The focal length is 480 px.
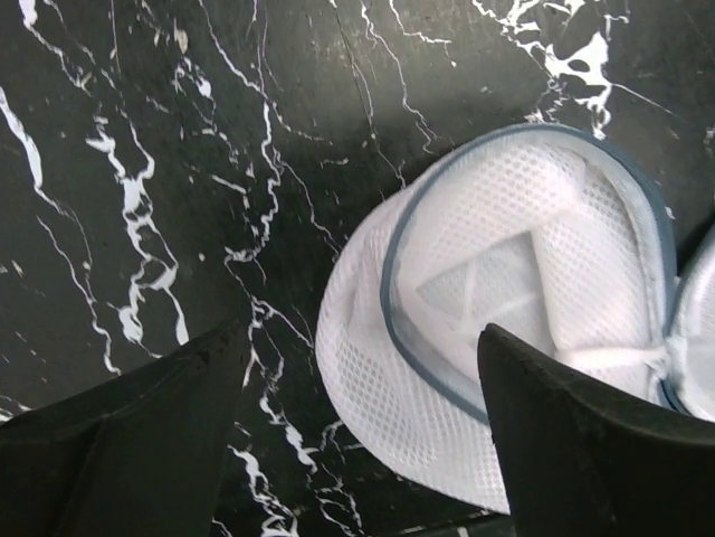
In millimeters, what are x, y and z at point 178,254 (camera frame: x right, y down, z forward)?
(-91, -7, 249)

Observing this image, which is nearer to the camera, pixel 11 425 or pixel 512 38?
pixel 11 425

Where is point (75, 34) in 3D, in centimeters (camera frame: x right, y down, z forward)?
(-12.6, -10.4, 21.7)

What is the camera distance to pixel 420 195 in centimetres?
19.7

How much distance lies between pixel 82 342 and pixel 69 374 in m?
0.023

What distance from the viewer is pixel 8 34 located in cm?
21.8

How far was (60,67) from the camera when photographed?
22.1 centimetres

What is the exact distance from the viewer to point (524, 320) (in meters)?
0.247

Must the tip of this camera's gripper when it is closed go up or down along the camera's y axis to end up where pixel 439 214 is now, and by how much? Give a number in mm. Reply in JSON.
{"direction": "up", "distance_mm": 42}

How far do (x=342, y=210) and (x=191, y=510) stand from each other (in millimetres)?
159

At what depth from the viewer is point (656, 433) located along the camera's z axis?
63mm

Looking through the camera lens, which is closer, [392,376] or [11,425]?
[11,425]

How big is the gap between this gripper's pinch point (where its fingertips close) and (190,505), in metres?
0.067

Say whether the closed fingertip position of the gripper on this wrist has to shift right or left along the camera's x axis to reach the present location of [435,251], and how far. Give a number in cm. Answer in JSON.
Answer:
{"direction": "right", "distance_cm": 3.2}

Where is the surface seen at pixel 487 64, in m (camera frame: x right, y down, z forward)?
(0.058, -0.091, 0.214)

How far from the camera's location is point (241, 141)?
0.229 m

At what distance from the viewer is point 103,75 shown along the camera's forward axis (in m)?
0.222

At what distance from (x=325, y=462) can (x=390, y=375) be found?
0.368 feet

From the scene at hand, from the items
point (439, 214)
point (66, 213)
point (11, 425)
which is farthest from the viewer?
point (66, 213)

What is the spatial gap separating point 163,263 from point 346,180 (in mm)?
104

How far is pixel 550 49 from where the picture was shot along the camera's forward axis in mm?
211

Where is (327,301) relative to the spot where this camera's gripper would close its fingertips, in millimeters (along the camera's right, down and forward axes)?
(-14, -4, 67)

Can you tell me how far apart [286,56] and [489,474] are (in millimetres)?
214

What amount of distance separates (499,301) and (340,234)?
0.089m

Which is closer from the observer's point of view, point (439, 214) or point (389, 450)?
point (439, 214)

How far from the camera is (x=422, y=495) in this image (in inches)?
11.60

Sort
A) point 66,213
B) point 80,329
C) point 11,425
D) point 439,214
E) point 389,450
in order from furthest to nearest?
point 80,329 > point 66,213 > point 389,450 > point 439,214 > point 11,425
